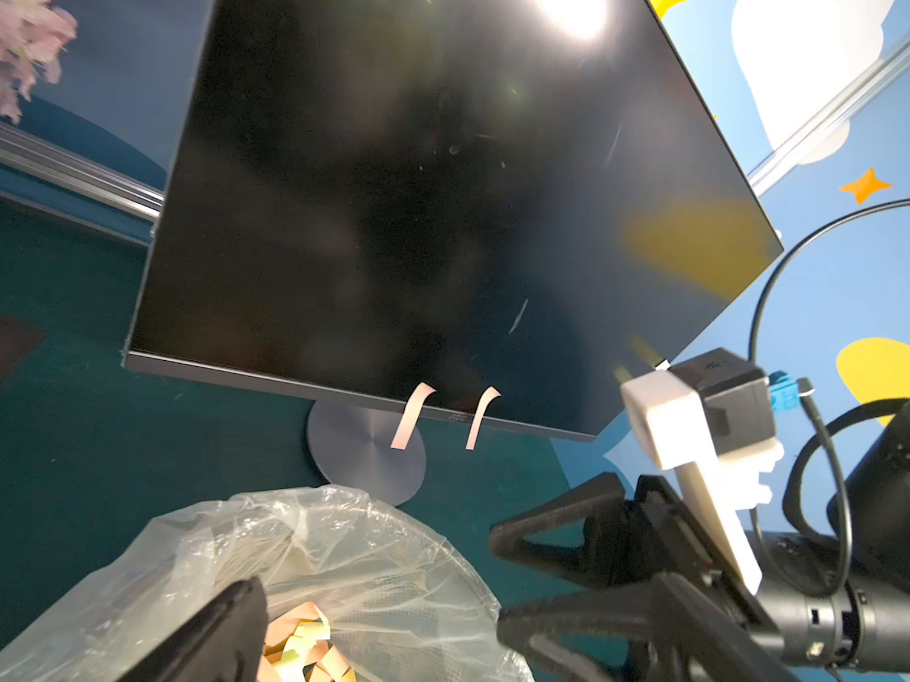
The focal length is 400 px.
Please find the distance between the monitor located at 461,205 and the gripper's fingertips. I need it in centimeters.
Close to 24.6 cm.
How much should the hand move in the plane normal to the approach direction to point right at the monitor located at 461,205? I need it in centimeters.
Shift 0.2 cm right and 5.0 cm up.
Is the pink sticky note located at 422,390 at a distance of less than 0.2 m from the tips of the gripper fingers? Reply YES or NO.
NO
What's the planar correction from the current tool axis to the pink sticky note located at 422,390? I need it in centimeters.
Shift 3.7 cm left and 12.3 cm down.
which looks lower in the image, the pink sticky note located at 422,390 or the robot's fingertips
The robot's fingertips are lower in the image.
